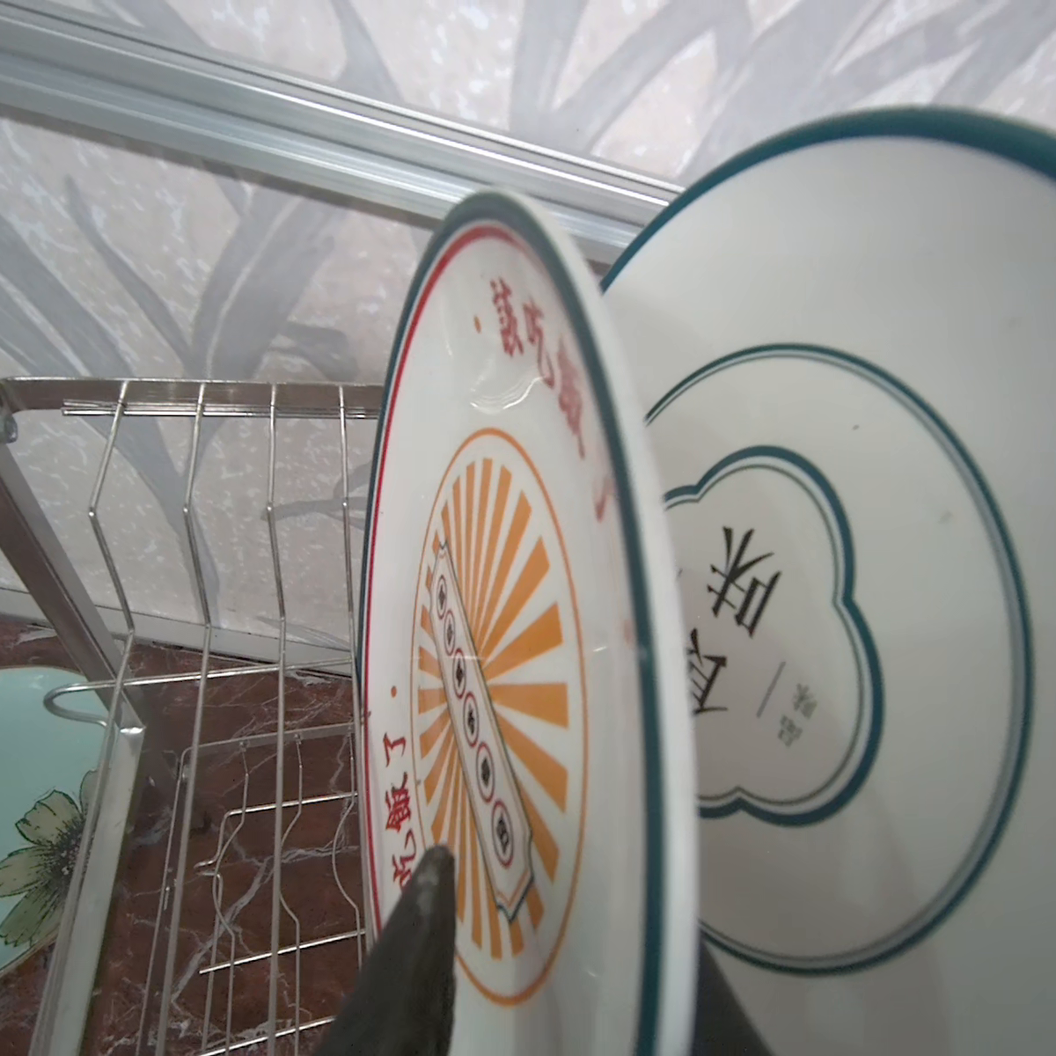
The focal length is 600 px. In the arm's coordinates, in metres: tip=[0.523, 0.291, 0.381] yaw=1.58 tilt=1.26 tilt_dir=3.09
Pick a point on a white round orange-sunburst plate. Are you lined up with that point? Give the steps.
White round orange-sunburst plate: pixel (520, 621)
Spot straight below the gripper: (523, 873)
Error right in the picture ≈ -0.001 m
Error up in the picture ≈ 0.046 m
Picture right, in the arm's axes = (cos(yaw), sin(yaw)) = (cos(1.58), sin(1.58)) = (-0.009, 1.000)
Picture up, in the arm's axes = (-sin(yaw), cos(yaw)) = (-1.000, -0.009)
Move = error right × picture right + error up × picture up = -0.001 × (-0.009, 1.000) + 0.046 × (-1.000, -0.009) = (-0.046, -0.001) m
Target = tip + move = (0.523, 0.291) + (-0.046, -0.001) = (0.477, 0.290) m
Distance to move = √((-0.046)² + (-0.001)²) = 0.046 m
Lined up (within 0.02 m)? 0.046 ≥ 0.02, so no
